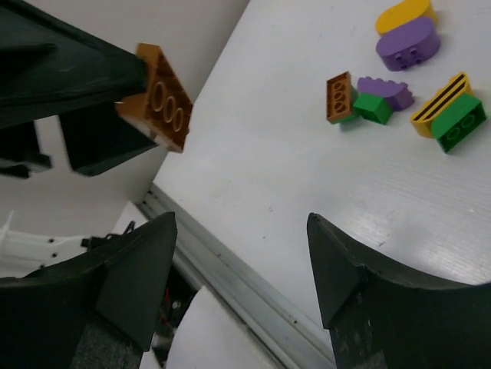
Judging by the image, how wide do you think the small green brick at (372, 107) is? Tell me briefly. Around 3.1 cm, I'd say.
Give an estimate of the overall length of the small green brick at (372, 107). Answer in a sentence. I make the small green brick at (372, 107) about 4.4 cm.
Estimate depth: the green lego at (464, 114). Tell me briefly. Roughly 26.8 cm.
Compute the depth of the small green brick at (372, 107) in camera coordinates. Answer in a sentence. It's roughly 33.9 cm from the lens.
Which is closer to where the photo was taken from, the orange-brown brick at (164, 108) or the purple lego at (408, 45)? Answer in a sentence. The orange-brown brick is closest.
